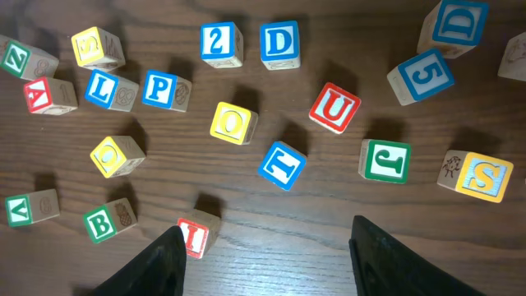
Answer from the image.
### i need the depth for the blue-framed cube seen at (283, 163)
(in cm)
21.4 cm

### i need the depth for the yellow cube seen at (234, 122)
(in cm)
22.1 cm

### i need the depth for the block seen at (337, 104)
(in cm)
20.5 cm

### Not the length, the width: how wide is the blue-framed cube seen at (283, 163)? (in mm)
30 mm

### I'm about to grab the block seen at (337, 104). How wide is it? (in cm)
2.9 cm

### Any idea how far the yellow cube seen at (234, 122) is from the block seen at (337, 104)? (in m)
0.083 m

